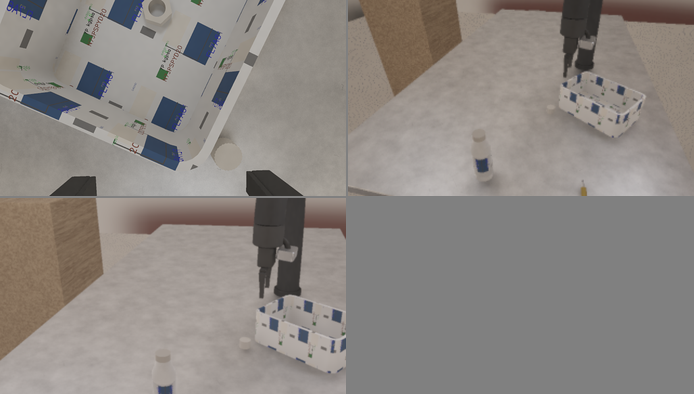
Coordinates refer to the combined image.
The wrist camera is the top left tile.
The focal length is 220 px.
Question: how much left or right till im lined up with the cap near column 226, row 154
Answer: right: 5.6 cm

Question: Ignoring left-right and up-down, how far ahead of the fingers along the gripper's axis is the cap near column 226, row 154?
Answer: about 11.4 cm

